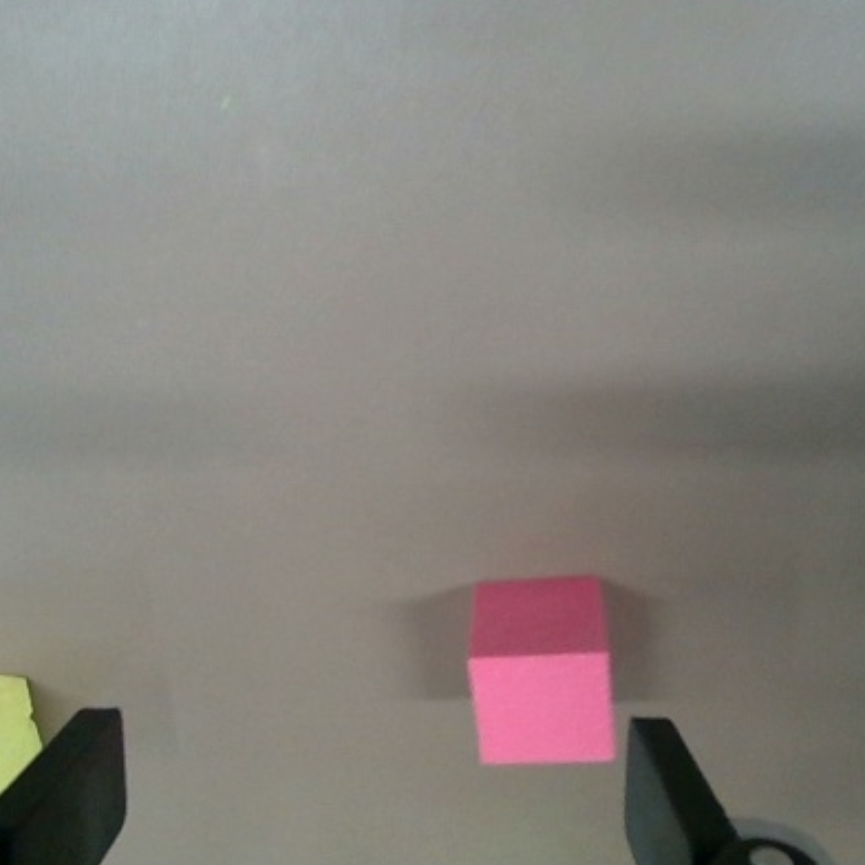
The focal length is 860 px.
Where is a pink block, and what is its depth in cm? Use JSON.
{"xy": [539, 658], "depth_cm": 36.4}
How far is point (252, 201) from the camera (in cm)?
35.7
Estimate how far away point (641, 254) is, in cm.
35.1
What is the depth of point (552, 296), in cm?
36.2
